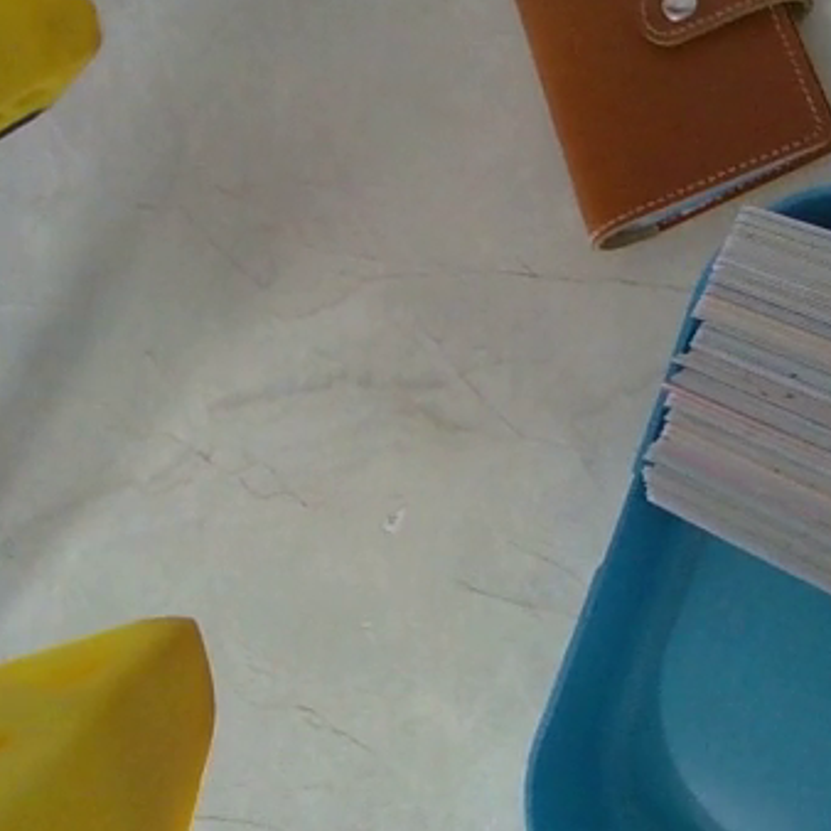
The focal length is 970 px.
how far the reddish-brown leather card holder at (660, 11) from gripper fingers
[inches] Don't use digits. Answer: Nine inches.
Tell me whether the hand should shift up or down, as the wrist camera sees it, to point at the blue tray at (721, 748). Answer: Down.
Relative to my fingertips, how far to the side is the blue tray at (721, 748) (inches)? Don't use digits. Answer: Two inches right.
